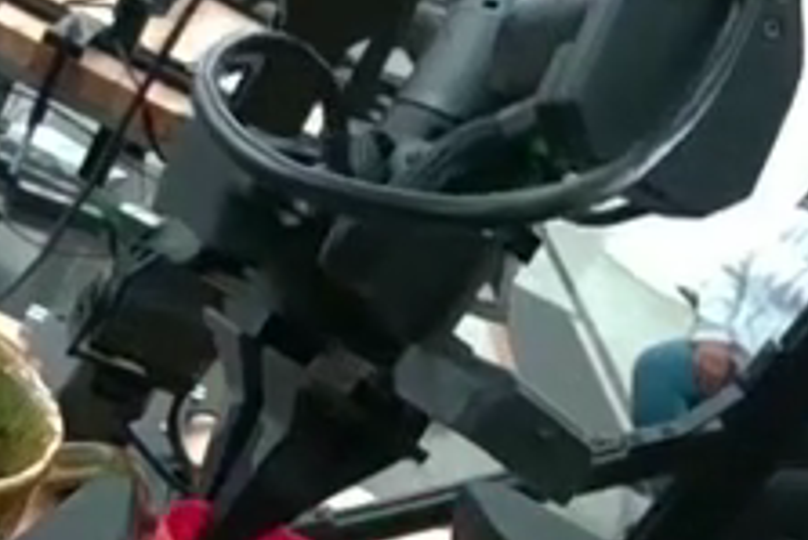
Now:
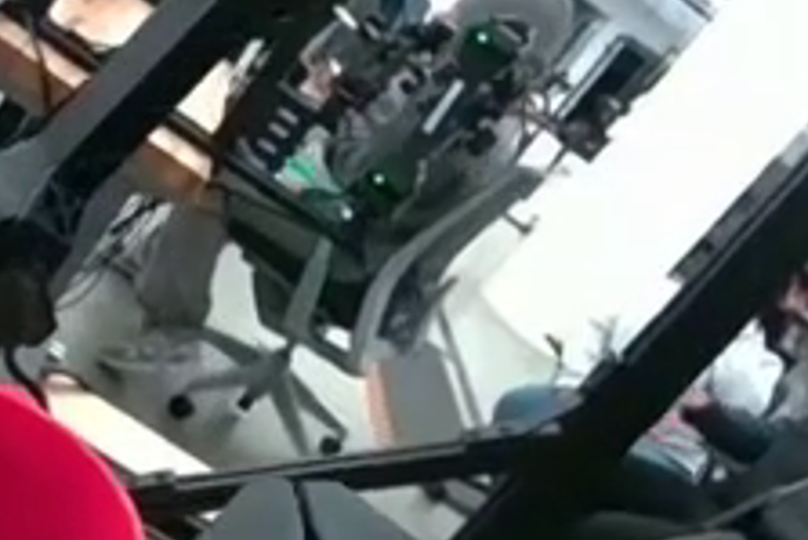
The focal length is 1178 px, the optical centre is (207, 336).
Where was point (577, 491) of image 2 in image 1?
[749, 483]
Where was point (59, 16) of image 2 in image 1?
[150, 41]
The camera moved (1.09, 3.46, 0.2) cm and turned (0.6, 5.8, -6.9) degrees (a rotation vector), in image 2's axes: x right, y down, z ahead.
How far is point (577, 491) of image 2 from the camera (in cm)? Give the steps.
Same point in image 1: (749, 483)
Lens distortion: small
With the camera's turn undone = (749, 483) rotated by (-0.6, -5.8, 6.9) degrees = (590, 544)
Shift in y = 544 - 491 = 53 px
Pixels from centre = 544 - 336 = 208 px
Depth = (focal length · move down - pixels from centre · move ahead) / shift = (1178 · 3.46 - 208 · 0.2) / 53 = (4075.88 - 41.6) / 53 = 4034.28 / 53 = 76.1 cm
